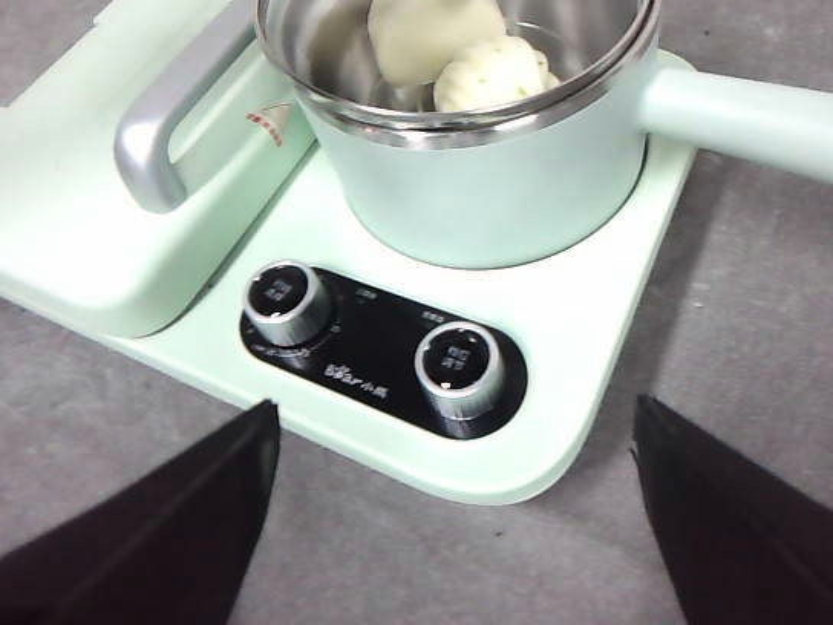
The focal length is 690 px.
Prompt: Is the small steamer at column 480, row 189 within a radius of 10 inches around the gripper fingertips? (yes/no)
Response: yes

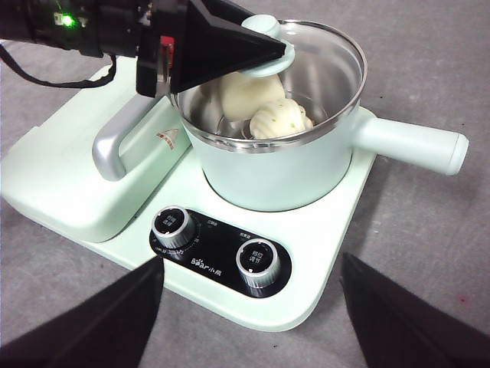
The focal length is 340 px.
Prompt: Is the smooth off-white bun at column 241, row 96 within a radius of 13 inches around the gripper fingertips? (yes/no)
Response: yes

